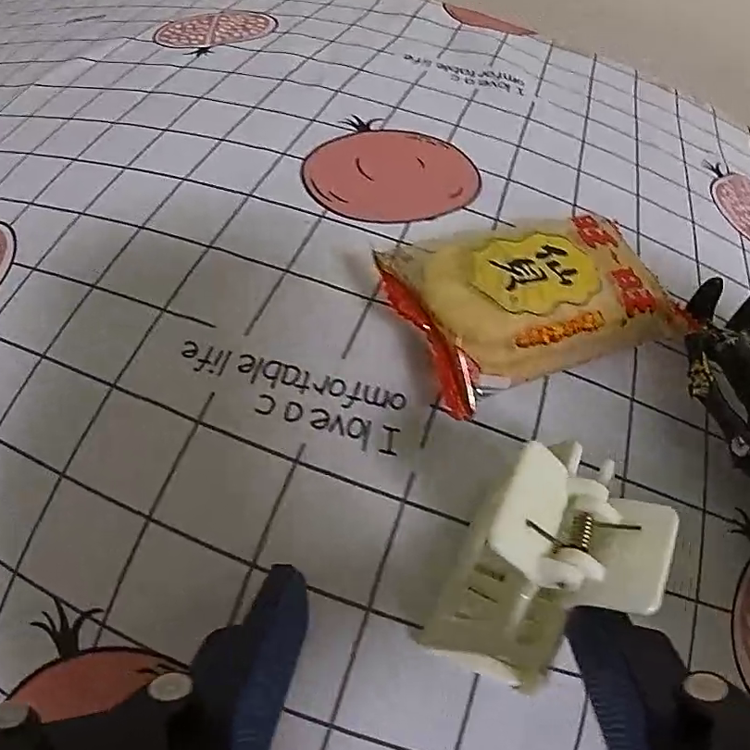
Measure the width of the snack packet from the image. (Unit: mm) Number only.
44
